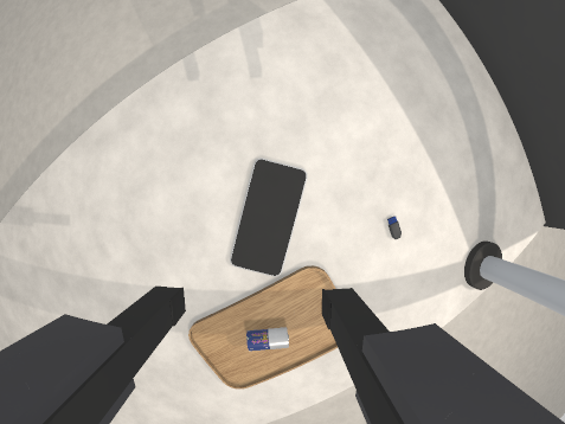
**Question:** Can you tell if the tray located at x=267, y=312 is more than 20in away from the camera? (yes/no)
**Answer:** No

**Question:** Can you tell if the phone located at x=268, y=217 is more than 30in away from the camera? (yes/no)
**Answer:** No

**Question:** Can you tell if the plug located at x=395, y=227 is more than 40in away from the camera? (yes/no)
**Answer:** No

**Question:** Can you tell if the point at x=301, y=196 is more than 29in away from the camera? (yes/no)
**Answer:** No

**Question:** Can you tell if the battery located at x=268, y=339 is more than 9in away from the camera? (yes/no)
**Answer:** Yes

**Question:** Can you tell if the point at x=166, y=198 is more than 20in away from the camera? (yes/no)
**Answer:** No

